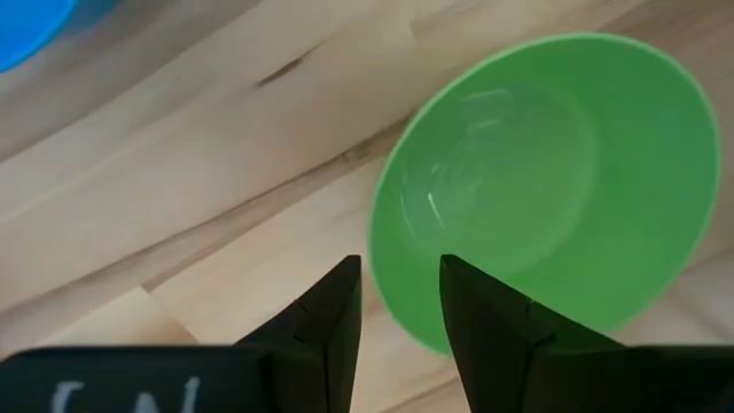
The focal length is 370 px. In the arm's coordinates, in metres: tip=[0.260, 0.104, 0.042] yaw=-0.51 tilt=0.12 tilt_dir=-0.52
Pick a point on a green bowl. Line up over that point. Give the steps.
Green bowl: pixel (548, 181)
Spot straight below the gripper: (387, 231)
Offset right in the picture ≈ 0.074 m
Offset up in the picture ≈ 0.011 m
Picture right, in the arm's axes = (cos(yaw), sin(yaw)) = (cos(-0.51), sin(-0.51)) = (0.873, -0.488)
Picture up, in the arm's axes = (-sin(yaw), cos(yaw)) = (0.488, 0.873)
Move = offset right · picture right + offset up · picture up = 0.074 · (0.873, -0.488) + 0.011 · (0.488, 0.873) = (0.070, -0.027) m
Target = tip + move = (0.260, 0.104) + (0.070, -0.027) = (0.330, 0.077) m
Distance to move = √(0.070² + (-0.027)²) = 0.075 m
Lined up before moving (within 0.02 m)? 0.075 ≥ 0.02, so no
